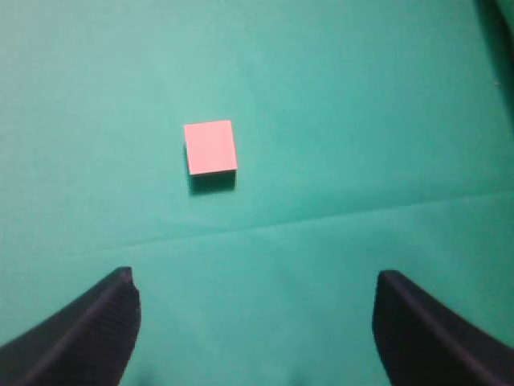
For the cube, the width is 3.0 cm.
The camera is separated from the cube by 23.9 cm.
